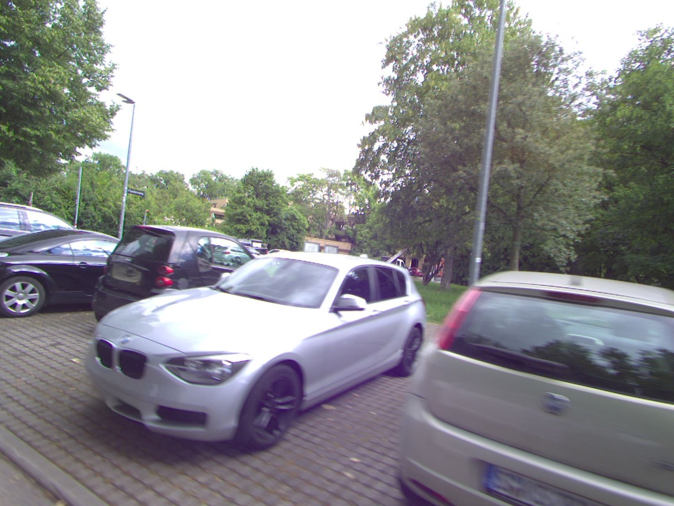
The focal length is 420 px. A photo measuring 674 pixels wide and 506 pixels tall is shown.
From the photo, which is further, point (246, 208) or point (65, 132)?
point (246, 208)

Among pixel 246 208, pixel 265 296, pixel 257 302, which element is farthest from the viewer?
pixel 246 208

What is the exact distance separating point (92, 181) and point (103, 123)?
2544 cm

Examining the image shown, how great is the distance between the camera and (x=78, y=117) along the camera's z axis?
1218 cm

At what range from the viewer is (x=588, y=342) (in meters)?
3.74

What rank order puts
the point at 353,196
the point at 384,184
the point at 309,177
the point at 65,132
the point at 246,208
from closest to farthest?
the point at 65,132, the point at 384,184, the point at 246,208, the point at 353,196, the point at 309,177

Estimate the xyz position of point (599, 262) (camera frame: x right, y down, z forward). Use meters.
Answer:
(21.69, 0.77, 33.90)

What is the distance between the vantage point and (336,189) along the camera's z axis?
71478 millimetres

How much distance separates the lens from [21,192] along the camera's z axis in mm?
30123

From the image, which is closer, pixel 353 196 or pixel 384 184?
pixel 384 184

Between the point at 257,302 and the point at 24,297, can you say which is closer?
the point at 257,302

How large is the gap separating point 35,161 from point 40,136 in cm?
379

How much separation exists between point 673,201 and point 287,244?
38.2 meters

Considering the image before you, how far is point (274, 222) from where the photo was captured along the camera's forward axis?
47.7m

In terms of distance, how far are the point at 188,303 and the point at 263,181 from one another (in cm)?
4568

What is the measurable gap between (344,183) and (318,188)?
539cm

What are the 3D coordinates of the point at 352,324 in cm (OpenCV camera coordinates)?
(14, 64, 387)

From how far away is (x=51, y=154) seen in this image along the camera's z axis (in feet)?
42.0

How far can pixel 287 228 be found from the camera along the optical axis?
49.5 metres

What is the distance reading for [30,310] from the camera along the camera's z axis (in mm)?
6289

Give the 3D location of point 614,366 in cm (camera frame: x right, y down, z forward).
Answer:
(190, 75, 280)

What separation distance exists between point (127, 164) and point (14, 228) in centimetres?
903

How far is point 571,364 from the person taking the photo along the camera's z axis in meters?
3.60
